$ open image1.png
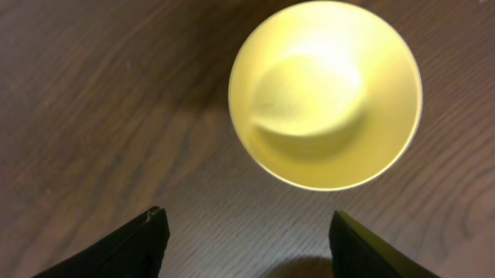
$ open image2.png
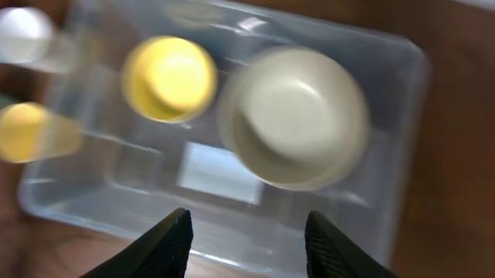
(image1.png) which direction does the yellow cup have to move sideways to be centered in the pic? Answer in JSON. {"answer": "left"}
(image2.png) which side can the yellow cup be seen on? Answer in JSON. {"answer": "left"}
